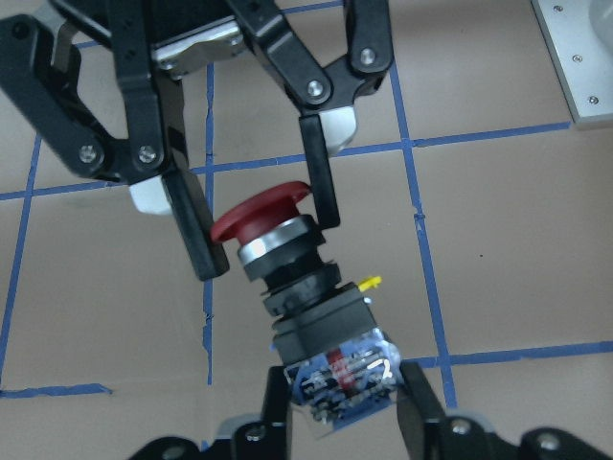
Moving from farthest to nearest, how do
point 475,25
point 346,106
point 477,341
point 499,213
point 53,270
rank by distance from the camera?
point 475,25 > point 53,270 > point 499,213 > point 477,341 > point 346,106

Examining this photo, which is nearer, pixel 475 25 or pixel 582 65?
pixel 582 65

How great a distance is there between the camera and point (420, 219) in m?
0.49

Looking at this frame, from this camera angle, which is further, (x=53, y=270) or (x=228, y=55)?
(x=53, y=270)

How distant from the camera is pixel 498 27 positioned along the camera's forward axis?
1.859 ft

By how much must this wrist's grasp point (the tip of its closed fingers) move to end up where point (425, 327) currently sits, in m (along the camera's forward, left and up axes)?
(0.285, -0.104, -0.040)

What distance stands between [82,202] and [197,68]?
1.528 ft

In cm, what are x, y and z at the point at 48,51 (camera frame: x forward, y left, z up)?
(14.4, 8.6, 5.8)

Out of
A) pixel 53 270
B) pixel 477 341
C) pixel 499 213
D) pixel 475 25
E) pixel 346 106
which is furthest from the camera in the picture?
pixel 475 25

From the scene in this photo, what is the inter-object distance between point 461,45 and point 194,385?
1.684 ft

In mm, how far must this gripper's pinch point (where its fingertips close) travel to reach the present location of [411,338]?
301

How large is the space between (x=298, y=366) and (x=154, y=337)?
37.4 centimetres

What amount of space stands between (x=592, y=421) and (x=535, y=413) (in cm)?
4.9

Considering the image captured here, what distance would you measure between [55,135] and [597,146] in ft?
1.77

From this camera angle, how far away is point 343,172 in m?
0.52

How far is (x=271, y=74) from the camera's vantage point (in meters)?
0.15

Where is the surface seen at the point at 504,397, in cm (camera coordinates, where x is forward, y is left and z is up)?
(41.5, -18.2, -15.8)

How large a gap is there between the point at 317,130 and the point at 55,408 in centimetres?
46.9

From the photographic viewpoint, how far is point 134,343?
1.557 feet

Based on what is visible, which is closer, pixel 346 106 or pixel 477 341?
pixel 346 106

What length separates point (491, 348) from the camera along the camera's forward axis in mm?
431

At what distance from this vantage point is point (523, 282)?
0.45m

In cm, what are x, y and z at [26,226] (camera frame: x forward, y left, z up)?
(54.3, 34.9, 0.3)

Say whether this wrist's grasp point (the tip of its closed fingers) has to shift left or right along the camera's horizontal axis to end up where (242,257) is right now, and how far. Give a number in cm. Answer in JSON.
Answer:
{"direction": "left", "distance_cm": 3.4}

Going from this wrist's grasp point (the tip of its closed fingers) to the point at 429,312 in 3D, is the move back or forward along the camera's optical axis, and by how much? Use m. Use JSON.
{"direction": "forward", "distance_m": 0.290}

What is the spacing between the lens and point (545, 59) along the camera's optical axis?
54.1cm

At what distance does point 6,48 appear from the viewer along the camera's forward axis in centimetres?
13.8
